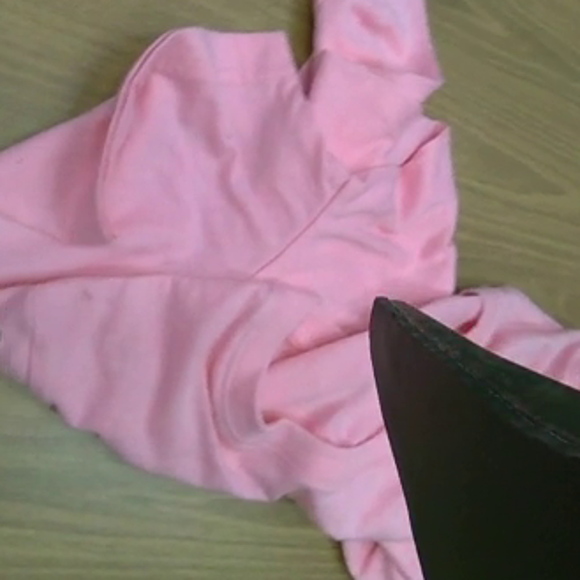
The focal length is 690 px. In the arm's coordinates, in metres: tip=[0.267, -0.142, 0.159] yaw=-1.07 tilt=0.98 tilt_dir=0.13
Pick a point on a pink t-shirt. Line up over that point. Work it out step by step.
Pink t-shirt: at (221, 249)
Going straight down, the gripper lands at: (29, 281)
Gap right in the picture ≈ 0.082 m
Gap up in the picture ≈ 0.011 m
Picture right, in the arm's axes = (cos(yaw), sin(yaw)) = (cos(-1.07), sin(-1.07)) = (0.480, -0.877)
Picture up, in the arm's axes = (-sin(yaw), cos(yaw)) = (0.877, 0.480)
Move = gap right × picture right + gap up × picture up = 0.082 × (0.480, -0.877) + 0.011 × (0.877, 0.480) = (0.049, -0.067) m
New position = tip + move = (0.267, -0.142) + (0.049, -0.067) = (0.316, -0.209) m
Distance to move = √(0.049² + (-0.067)²) = 0.083 m
Already lined up (within 0.02 m)? 0.083 ≥ 0.02, so no
